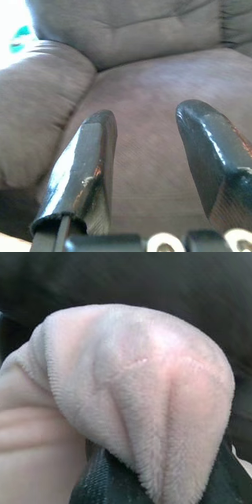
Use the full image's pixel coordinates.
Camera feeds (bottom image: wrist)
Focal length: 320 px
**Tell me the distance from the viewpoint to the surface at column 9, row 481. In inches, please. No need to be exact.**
The depth is 4 inches.

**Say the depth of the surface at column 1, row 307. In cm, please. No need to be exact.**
It's about 22 centimetres away.

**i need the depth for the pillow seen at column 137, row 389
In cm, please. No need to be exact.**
Roughly 6 centimetres from the viewpoint.

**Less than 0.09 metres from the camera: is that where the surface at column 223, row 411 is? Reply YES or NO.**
YES

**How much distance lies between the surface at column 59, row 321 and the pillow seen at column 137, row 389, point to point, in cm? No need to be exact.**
Roughly 4 centimetres.

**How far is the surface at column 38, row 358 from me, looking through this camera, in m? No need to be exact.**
Roughly 0.10 metres.

